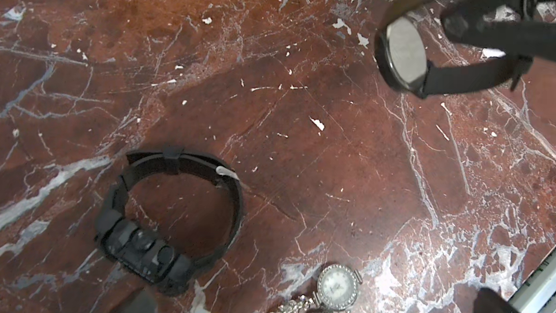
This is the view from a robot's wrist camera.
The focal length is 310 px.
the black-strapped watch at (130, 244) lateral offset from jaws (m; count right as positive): -0.088
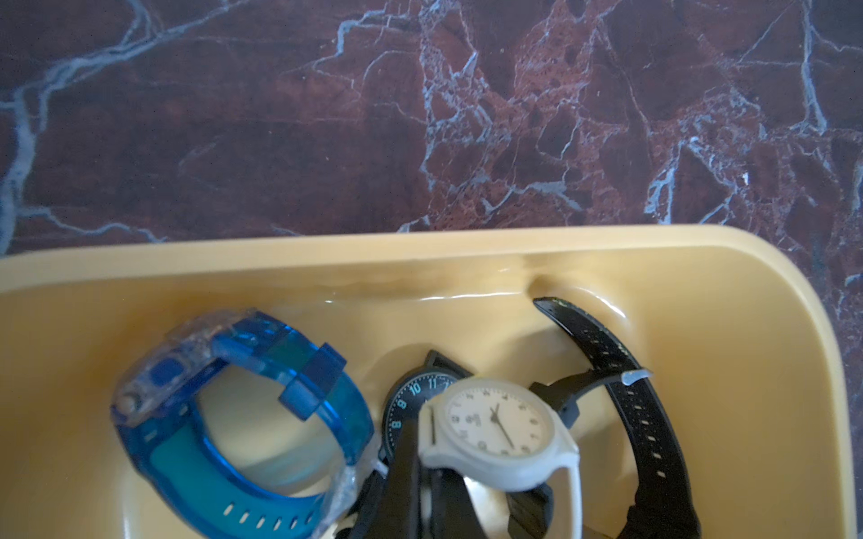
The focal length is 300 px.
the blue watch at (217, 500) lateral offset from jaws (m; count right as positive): -0.073
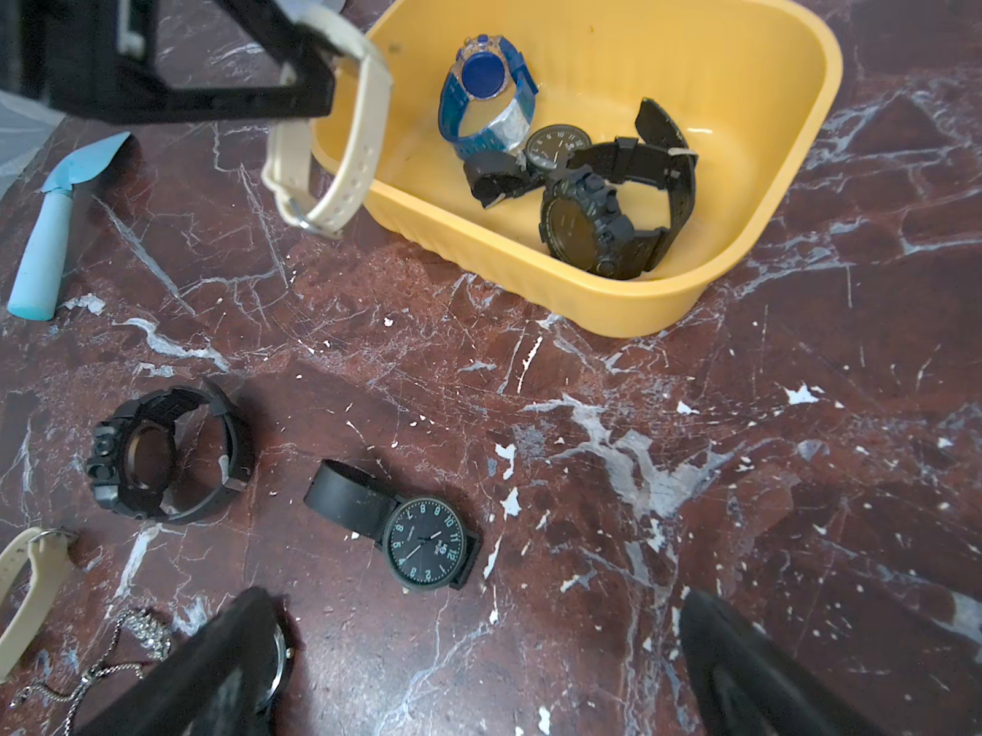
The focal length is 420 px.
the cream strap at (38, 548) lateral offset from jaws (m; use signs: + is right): -0.255
